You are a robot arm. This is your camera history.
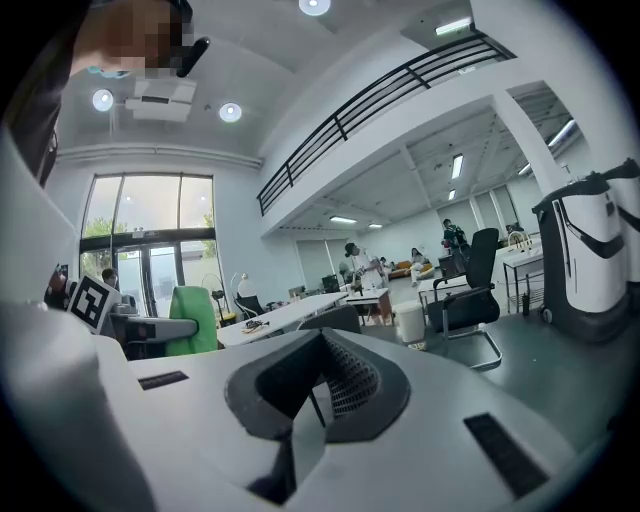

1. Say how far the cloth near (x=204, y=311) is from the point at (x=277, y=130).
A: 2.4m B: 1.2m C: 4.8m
C
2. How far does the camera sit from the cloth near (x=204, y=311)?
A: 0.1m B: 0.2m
B
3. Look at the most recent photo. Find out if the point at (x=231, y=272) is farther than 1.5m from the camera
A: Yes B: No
A
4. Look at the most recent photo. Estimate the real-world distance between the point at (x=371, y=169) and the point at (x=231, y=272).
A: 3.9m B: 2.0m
A
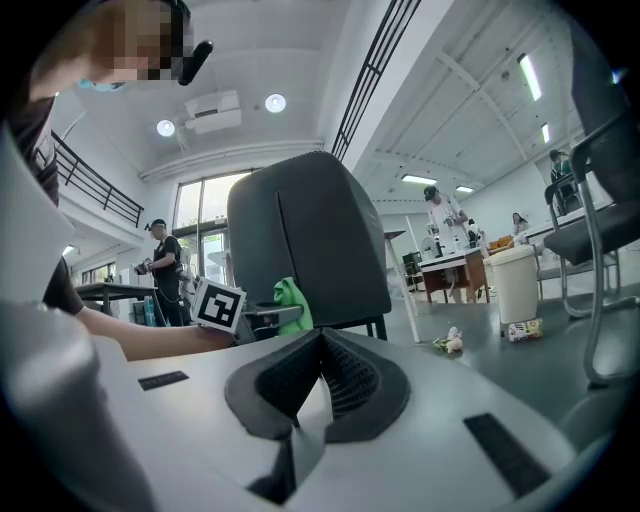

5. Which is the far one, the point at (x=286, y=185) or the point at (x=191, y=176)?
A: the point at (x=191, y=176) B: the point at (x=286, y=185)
A
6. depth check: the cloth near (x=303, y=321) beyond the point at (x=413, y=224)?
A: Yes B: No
B
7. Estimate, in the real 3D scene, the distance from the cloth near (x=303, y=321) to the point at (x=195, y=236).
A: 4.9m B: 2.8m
A
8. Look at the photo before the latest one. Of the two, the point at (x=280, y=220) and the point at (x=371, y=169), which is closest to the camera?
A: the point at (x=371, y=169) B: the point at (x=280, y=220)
A
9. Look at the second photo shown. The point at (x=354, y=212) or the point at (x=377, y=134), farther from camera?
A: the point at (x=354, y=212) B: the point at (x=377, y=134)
B
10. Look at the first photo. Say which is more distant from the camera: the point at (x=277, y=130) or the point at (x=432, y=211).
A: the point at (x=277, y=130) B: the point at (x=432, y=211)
B
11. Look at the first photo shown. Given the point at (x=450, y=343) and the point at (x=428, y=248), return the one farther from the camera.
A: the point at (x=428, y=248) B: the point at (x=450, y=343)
A
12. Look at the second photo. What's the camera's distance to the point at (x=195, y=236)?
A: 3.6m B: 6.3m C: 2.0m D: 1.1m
A
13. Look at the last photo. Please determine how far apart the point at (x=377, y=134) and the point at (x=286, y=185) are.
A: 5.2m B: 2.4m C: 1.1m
B
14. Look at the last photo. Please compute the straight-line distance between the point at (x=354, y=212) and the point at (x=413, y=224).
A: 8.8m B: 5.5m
B
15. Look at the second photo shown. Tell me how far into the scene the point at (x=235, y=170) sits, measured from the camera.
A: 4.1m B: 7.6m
A
